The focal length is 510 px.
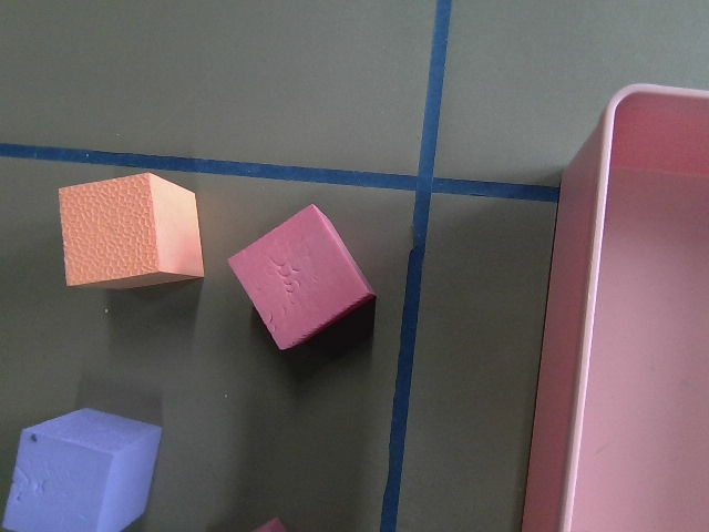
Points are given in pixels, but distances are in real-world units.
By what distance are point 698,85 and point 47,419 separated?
50.3 centimetres

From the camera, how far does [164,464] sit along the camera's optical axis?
0.357 m

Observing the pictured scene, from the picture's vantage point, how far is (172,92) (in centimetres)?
37.3

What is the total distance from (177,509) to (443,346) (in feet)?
0.710

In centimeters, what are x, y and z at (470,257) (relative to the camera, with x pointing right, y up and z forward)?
(7.7, 0.4, 34.1)

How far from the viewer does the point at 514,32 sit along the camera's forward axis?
346 millimetres

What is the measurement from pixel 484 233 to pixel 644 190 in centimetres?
10.5

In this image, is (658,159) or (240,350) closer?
(658,159)

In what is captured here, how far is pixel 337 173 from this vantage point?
355 millimetres

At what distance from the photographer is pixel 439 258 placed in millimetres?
344

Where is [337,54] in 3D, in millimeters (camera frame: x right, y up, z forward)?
(-12, 147, 360)

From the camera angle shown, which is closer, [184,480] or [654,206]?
[654,206]

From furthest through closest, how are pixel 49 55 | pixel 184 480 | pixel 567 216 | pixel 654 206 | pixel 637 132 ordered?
pixel 49 55 > pixel 184 480 > pixel 654 206 > pixel 567 216 > pixel 637 132

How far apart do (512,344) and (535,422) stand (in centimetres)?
5.1

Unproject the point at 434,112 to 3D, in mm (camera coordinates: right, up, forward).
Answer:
(55, 104, 350)

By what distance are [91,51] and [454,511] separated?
1.370ft

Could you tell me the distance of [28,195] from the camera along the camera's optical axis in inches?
15.00

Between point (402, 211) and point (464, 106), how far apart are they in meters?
0.082

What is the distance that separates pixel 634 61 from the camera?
1.104ft

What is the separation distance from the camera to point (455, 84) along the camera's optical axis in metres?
0.349

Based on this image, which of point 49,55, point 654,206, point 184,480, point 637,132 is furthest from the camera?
point 49,55

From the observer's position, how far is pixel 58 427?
1.054 feet

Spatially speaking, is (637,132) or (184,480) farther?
(184,480)
